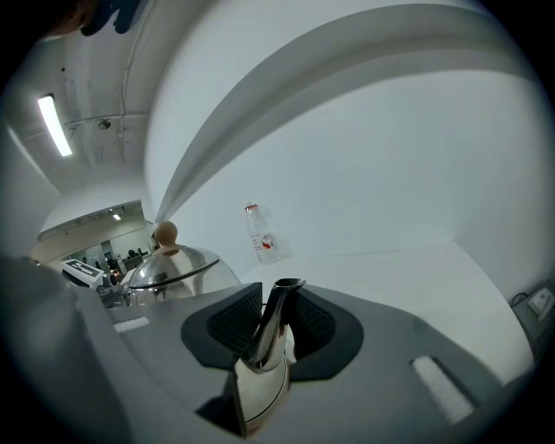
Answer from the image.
Q1. From the camera's point of view, which is nearer: pixel 200,114 or pixel 163,197?
A1. pixel 200,114

Q2. Which of pixel 325,228 and pixel 175,216 is at the front, depth-wise?
A2. pixel 325,228

Q3. Can you see whether pixel 165,199 or pixel 262,109 is farther from the camera?
A3. pixel 165,199

